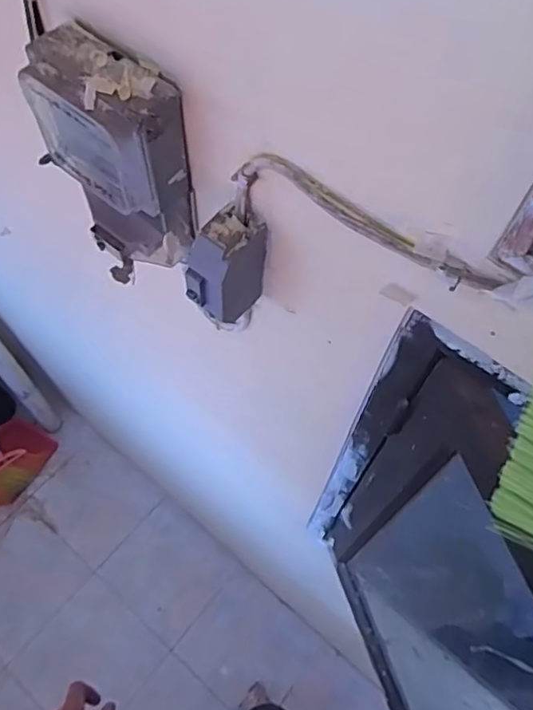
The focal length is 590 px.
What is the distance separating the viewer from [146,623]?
237.0 centimetres

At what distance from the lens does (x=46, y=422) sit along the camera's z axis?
8.917ft

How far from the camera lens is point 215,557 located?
253.5 cm

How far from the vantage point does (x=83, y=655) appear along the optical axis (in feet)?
7.671

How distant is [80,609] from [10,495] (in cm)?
59.2

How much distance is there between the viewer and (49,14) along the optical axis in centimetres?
51.2

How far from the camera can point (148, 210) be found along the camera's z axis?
54.2 cm

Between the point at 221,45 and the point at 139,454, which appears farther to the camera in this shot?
the point at 139,454

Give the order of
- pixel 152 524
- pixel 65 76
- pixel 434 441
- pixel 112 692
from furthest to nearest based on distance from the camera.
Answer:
pixel 152 524 > pixel 112 692 > pixel 434 441 > pixel 65 76

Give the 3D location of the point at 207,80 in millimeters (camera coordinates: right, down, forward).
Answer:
(-53, -248, 519)

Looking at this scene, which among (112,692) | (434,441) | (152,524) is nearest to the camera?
(434,441)

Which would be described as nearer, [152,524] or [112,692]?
[112,692]

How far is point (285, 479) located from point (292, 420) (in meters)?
0.260

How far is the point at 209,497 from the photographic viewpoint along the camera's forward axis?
8.528ft

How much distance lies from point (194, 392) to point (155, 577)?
0.776m

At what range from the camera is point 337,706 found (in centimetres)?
224.1

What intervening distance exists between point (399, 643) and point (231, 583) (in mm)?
1550

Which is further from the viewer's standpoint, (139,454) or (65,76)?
(139,454)

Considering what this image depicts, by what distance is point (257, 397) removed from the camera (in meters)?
2.688

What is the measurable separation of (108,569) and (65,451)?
0.548m

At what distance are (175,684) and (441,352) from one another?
224.9 centimetres

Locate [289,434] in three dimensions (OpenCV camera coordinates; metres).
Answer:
(0.103, 0.356, 2.661)

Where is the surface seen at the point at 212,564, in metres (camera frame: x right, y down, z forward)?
(-0.226, 0.880, 2.522)
